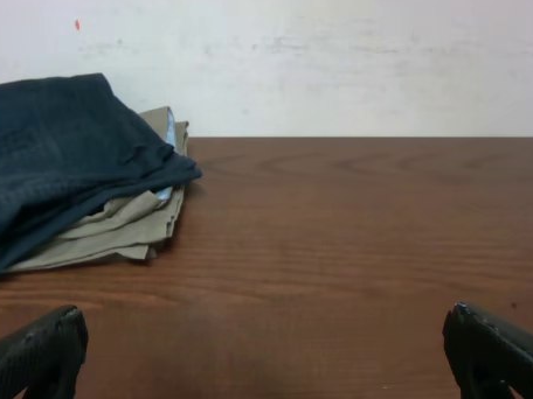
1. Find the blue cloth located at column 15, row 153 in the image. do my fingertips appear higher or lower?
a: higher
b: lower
b
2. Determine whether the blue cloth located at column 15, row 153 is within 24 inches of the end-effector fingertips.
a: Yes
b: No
a
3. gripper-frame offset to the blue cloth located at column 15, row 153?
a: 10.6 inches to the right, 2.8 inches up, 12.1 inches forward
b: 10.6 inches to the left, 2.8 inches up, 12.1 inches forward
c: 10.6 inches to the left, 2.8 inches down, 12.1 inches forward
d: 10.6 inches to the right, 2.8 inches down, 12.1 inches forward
c
